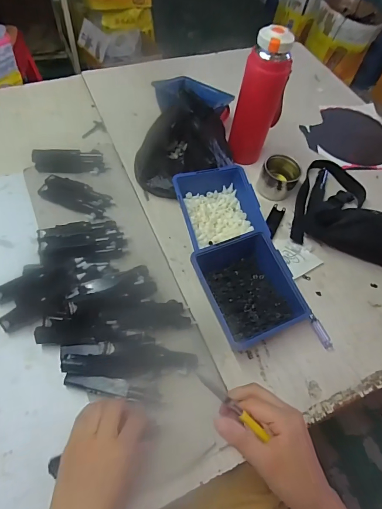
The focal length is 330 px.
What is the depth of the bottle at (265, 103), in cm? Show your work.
Opposite edges: (278, 25), (245, 165)
Actual size ~ 25.0 cm
Apparent size = sqrt((278 - 245)**2 + (165 - 25)**2) = 144 px
Depth = focal length * actual size / apparent size = 330 * 25.0 / 144 = 57.3 cm
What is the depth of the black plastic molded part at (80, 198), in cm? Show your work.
Opposite edges: (44, 181), (114, 205)
Actual size ~ 12.6 cm
Apparent size = sqrt((114 - 44)**2 + (205 - 181)**2) = 74 px
Depth = focal length * actual size / apparent size = 330 * 12.6 / 74 = 56.2 cm
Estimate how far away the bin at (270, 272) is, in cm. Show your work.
Opposite edges: (223, 242), (271, 336)
Actual size ~ 15.2 cm
Apparent size = sqrt((271 - 223)**2 + (336 - 242)**2) = 106 px
Depth = focal length * actual size / apparent size = 330 * 15.2 / 106 = 47.3 cm
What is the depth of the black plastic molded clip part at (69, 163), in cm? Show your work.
Opposite edges: (32, 161), (104, 161)
Actual size ~ 13.0 cm
Apparent size = 104 - 32 = 72 px
Depth = focal length * actual size / apparent size = 330 * 13.0 / 72 = 59.6 cm
